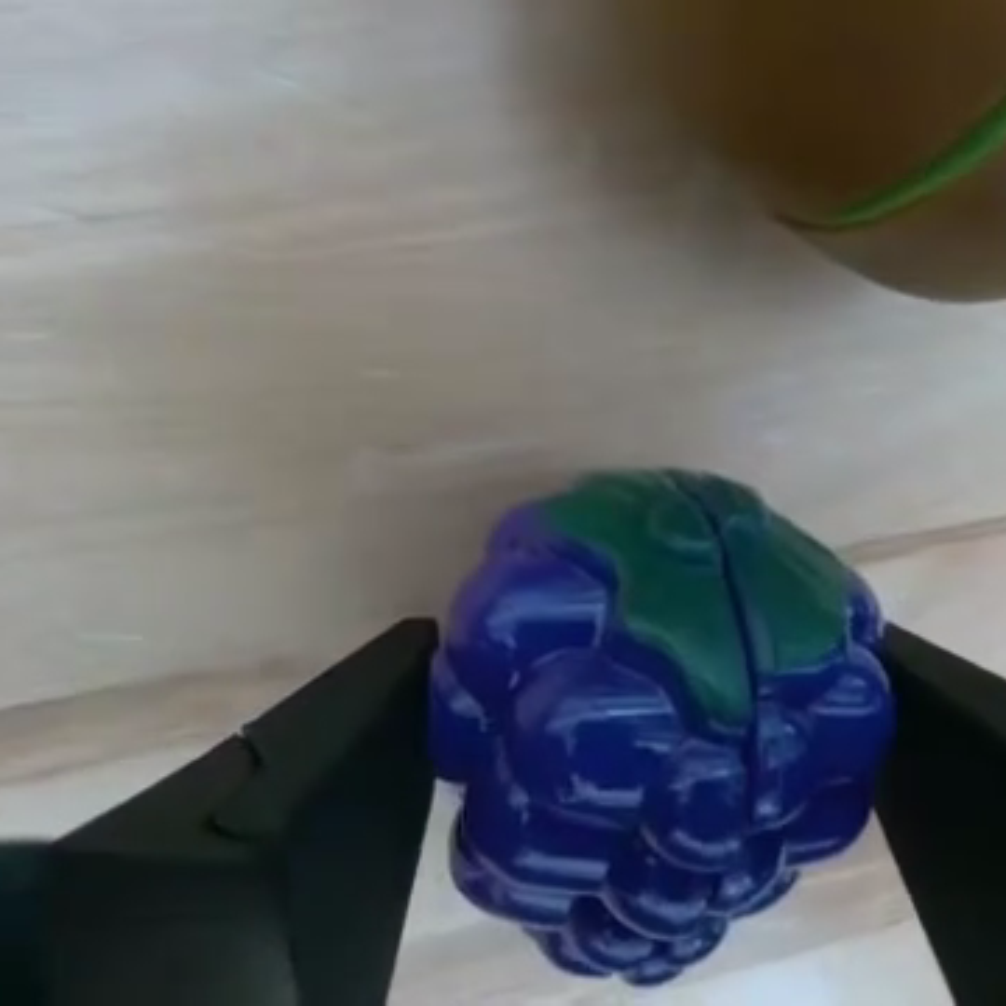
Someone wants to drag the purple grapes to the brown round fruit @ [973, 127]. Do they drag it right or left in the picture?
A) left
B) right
B
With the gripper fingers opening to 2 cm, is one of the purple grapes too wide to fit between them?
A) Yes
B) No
A
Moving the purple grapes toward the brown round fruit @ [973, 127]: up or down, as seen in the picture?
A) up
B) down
A
